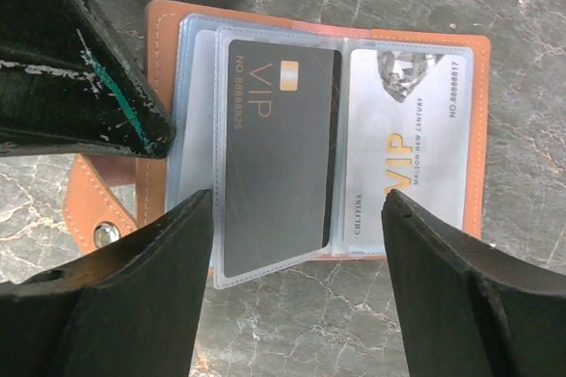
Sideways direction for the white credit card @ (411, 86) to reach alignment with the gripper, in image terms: left.
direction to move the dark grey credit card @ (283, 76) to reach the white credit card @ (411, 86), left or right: right
